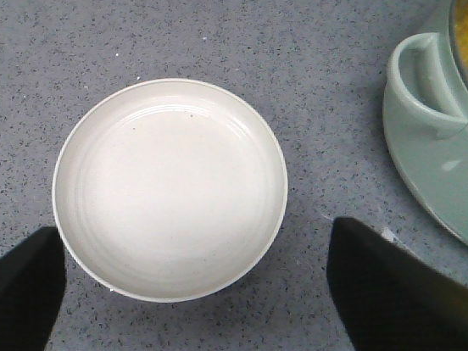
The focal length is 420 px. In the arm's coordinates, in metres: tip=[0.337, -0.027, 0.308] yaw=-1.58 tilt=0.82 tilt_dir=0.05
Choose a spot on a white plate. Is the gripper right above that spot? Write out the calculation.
White plate: at (169, 187)
Spot straight below the gripper: (202, 310)
Offset right in the picture ≈ -0.028 m
Offset up in the picture ≈ 0.099 m
Picture right, in the arm's axes = (cos(yaw), sin(yaw)) = (cos(-1.58), sin(-1.58)) = (-0.009, -1.000)
Picture up, in the arm's axes = (-sin(yaw), cos(yaw)) = (1.000, -0.009)
Move = offset right × picture right + offset up × picture up = -0.028 × (-0.009, -1.000) + 0.099 × (1.000, -0.009) = (0.099, 0.027) m
New position = tip + move = (0.337, -0.027) + (0.099, 0.027) = (0.436, 0.000) m
Length of the move = √(0.099² + 0.027²) = 0.103 m
Lined up (within 0.02 m)? 0.103 ≥ 0.02, so no
